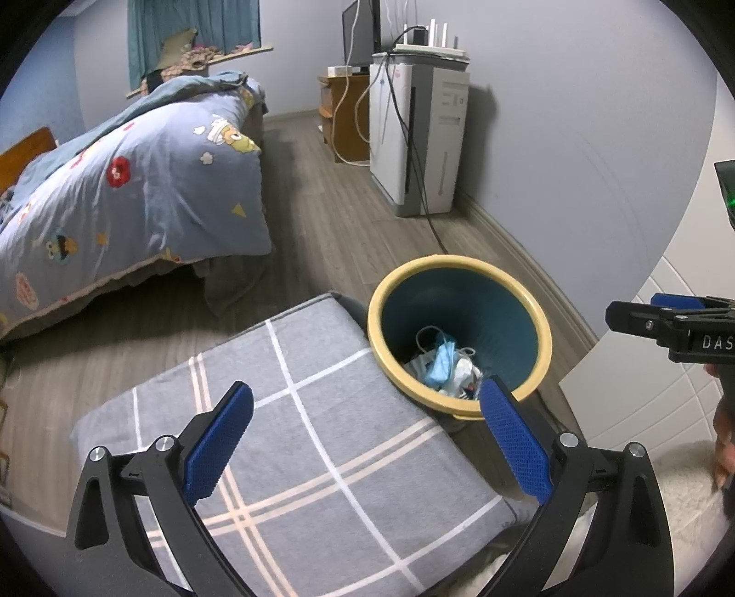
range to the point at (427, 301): 0.480 meters
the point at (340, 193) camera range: 1.154 meters
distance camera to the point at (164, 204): 0.465 meters
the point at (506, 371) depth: 0.433 meters
